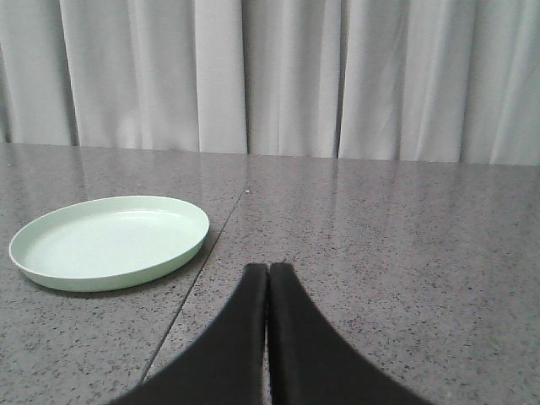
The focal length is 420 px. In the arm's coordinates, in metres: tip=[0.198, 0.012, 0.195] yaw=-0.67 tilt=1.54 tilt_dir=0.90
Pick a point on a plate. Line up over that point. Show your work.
Plate: at (110, 240)
Spot straight below the gripper: below the image
Error right in the image ≈ -0.158 m
Error up in the image ≈ 0.272 m
Image right, in the arm's axes = (cos(yaw), sin(yaw)) = (cos(-0.67), sin(-0.67)) = (0.784, -0.621)
Image up, in the arm's axes = (-sin(yaw), cos(yaw)) = (0.621, 0.784)
Move = error right × image right + error up × image up = -0.158 × (0.784, -0.621) + 0.272 × (0.621, 0.784) = (0.045, 0.311) m
New position = tip + move = (0.198, 0.012) + (0.045, 0.311) = (0.243, 0.323) m
Distance to move = √(0.045² + 0.311²) = 0.314 m
Lined up before moving (within 0.02 m)? 0.314 ≥ 0.02, so no
